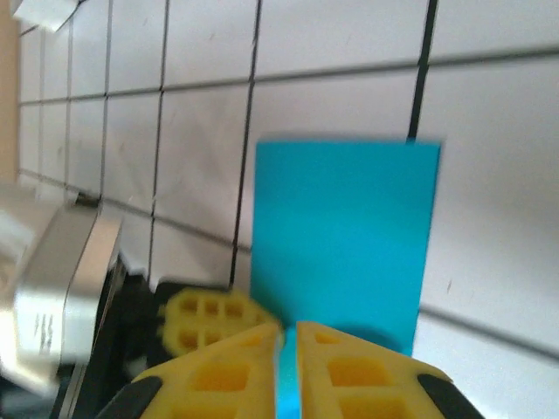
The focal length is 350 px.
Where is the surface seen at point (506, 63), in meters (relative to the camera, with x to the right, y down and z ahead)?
(0.081, -0.054, 0.122)

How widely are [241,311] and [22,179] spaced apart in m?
0.528

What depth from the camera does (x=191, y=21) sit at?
0.788ft

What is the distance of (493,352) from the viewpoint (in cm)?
12.7

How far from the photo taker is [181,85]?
9.86 inches

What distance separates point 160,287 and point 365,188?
11.6 cm

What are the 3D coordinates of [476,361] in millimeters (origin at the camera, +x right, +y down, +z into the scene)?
(76, 57, 131)

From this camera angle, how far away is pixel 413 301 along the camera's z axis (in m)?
0.146

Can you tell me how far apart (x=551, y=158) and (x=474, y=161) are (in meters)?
0.023

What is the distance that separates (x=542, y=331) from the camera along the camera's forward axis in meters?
0.117

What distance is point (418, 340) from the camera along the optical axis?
5.70 inches

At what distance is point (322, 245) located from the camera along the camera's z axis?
174 millimetres

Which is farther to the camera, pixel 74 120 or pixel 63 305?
pixel 74 120

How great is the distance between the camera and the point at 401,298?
0.149 meters

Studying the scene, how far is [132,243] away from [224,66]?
0.580 feet

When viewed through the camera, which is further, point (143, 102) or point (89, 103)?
point (89, 103)

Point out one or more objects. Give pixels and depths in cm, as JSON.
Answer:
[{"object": "teal sheet", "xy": [341, 236], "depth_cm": 16.7}]

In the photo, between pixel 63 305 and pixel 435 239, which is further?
pixel 435 239
